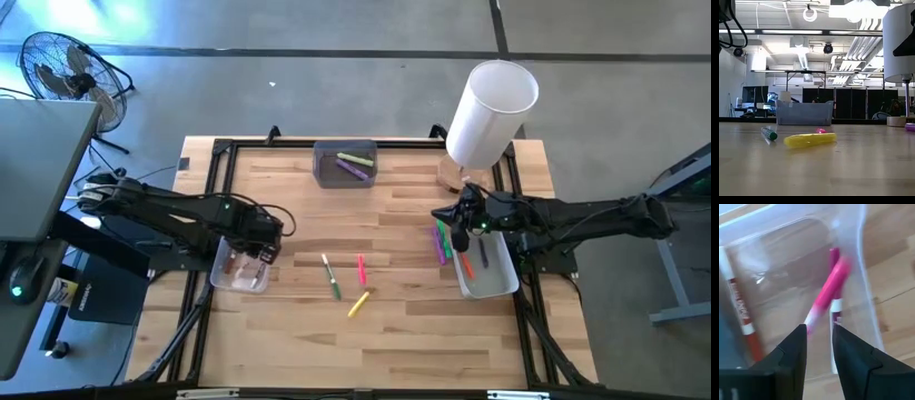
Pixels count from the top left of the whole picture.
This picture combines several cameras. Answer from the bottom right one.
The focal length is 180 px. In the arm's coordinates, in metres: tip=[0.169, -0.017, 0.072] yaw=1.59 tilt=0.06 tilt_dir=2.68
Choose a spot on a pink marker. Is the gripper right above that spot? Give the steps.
Pink marker: at (827, 293)
Going straight down, the gripper lands at: (813, 300)
Gap right in the image ≈ 0.009 m
Gap up in the image ≈ 0.013 m
Image right, in the arm's axes = (cos(yaw), sin(yaw)) = (cos(1.59), sin(1.59)) = (-0.019, 1.000)
Image up, in the arm's axes = (-sin(yaw), cos(yaw)) = (-1.000, -0.019)
Move = gap right × image right + gap up × image up = 0.009 × (-0.019, 1.000) + 0.013 × (-1.000, -0.019) = (-0.013, 0.009) m
Target = tip + move = (0.169, -0.017) + (-0.013, 0.009) = (0.156, -0.008) m
Distance to move = √((-0.013)² + 0.009²) = 0.016 m
Lined up (within 0.02 m)? 0.016 < 0.02, so yes
